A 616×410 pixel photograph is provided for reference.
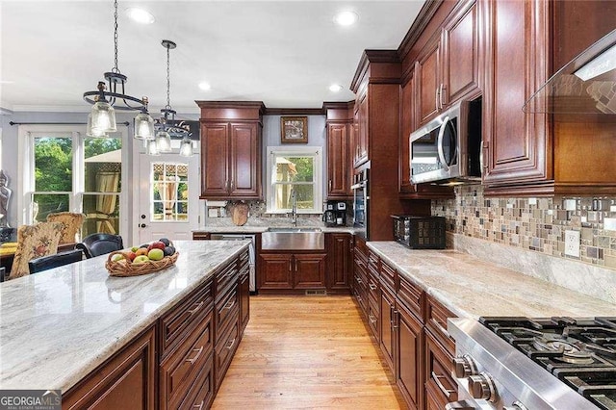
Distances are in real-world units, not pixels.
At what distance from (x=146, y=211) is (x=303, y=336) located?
131 inches

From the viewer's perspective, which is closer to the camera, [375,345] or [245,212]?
[375,345]

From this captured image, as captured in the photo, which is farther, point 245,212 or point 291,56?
point 245,212

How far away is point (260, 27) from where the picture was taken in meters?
2.55

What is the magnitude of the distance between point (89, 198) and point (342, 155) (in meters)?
4.09

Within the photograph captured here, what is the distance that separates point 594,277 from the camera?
1.27 meters

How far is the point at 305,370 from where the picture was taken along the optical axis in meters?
2.32

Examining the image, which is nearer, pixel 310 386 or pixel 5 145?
pixel 310 386

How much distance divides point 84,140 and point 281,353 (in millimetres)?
4675

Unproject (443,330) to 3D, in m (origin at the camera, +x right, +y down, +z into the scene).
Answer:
(0.58, 0.54, 1.31)

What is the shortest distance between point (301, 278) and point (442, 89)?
290 cm

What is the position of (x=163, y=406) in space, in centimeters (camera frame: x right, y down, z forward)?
(-55, 77, 115)

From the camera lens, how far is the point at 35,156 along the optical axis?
4.81m

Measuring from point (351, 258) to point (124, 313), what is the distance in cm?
331

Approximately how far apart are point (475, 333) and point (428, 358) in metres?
0.63

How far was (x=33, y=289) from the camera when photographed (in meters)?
1.33

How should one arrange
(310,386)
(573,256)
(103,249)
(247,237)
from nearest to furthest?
(573,256) → (310,386) → (103,249) → (247,237)

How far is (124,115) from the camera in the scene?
4.81m

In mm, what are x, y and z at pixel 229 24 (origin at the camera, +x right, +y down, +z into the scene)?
(-648, -1491, 2500)

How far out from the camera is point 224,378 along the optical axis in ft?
7.27

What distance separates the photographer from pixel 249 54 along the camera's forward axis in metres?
3.00

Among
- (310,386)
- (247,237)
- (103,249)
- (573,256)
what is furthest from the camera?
(247,237)

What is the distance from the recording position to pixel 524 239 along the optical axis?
1.72 meters
